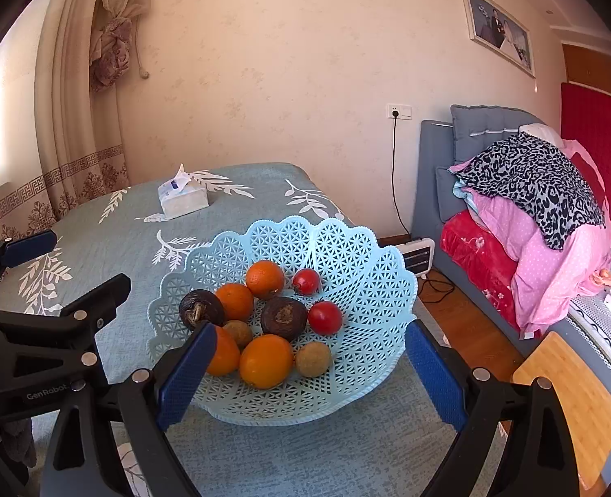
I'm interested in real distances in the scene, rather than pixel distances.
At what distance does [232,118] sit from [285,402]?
1.257 meters

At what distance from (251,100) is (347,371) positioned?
4.142 ft

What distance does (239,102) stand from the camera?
1.062 meters

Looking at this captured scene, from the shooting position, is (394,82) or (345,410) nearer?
(345,410)

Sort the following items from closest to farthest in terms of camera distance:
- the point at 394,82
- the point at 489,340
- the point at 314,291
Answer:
the point at 314,291
the point at 489,340
the point at 394,82

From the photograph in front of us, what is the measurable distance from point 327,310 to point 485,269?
1.178 meters

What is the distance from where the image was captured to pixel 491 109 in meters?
1.112

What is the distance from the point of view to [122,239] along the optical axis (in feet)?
1.254

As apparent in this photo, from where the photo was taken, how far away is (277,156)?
124.5 cm

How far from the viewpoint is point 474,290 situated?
1116mm

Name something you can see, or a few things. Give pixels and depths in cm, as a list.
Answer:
- tabletop (312, 457): 11.3 cm
- basket (352, 273): 24.1 cm

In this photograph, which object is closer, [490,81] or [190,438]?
[190,438]

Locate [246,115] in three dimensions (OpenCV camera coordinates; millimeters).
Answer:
(-295, -663, 1105)

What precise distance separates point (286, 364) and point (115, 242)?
1.357 ft

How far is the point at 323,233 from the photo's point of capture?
0.267 m

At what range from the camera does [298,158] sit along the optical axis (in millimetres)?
1277

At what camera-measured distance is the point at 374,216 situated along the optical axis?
1.562 meters

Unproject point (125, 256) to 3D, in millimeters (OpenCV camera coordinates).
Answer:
(-297, 11, 338)
